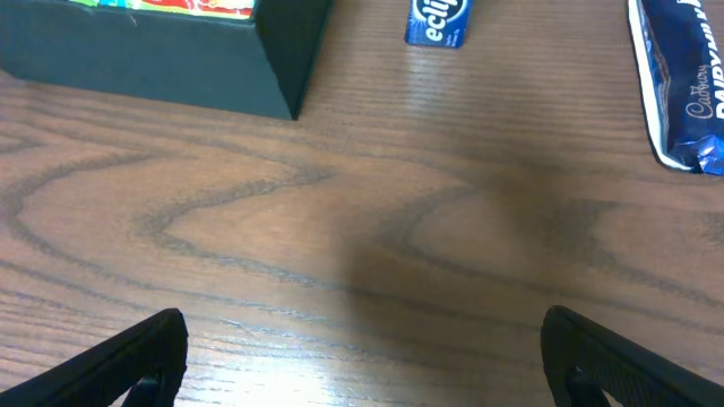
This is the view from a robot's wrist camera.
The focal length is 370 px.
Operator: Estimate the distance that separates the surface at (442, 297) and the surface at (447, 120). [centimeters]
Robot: 10.5
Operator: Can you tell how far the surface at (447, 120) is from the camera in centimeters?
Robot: 22.3
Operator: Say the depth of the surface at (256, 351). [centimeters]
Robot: 18.6
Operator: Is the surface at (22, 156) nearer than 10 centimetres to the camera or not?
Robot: nope
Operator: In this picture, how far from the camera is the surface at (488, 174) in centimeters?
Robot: 21.0
